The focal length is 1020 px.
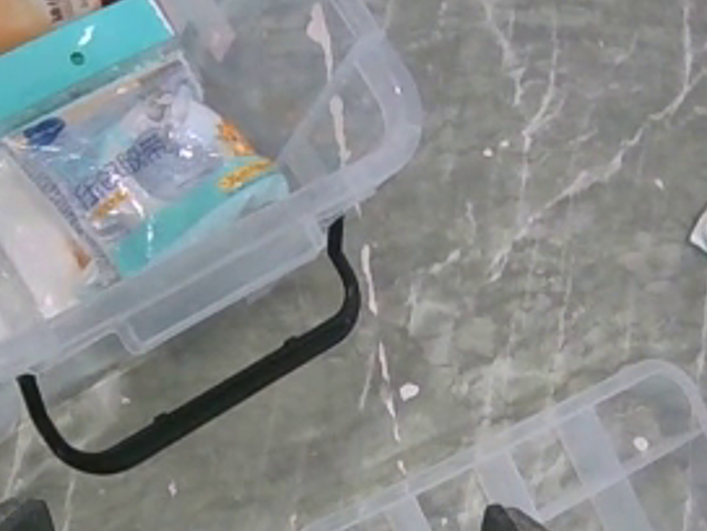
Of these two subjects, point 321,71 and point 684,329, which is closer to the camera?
point 321,71

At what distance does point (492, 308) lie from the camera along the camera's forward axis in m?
0.440

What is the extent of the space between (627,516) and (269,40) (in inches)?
9.64

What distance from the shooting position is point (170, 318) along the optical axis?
0.845 ft

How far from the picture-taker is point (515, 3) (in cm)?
50.6

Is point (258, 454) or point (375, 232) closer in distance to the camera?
point (258, 454)

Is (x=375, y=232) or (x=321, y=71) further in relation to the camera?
(x=375, y=232)

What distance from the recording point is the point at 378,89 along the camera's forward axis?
0.306 metres

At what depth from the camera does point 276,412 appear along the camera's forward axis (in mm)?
386

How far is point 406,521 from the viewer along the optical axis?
0.390 m

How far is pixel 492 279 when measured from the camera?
0.445m

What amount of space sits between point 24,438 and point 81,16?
14.9cm

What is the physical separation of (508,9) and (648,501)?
0.779ft

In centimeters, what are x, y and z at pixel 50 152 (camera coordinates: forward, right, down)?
(34.6, -10.2, -3.8)

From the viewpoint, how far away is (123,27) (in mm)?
371

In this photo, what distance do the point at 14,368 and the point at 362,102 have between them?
5.26 inches

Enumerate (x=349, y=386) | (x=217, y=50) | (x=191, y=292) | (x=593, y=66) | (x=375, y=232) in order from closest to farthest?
(x=191, y=292), (x=217, y=50), (x=349, y=386), (x=375, y=232), (x=593, y=66)

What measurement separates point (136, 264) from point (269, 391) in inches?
3.14

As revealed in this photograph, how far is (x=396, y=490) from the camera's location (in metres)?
0.392

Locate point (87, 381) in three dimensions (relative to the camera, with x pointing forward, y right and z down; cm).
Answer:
(36.2, -9.6, 4.2)

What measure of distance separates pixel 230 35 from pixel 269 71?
0.070 feet

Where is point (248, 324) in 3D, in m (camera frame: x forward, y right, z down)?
(0.394, -0.041, 0.023)

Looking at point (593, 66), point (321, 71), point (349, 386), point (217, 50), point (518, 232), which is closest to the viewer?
point (321, 71)
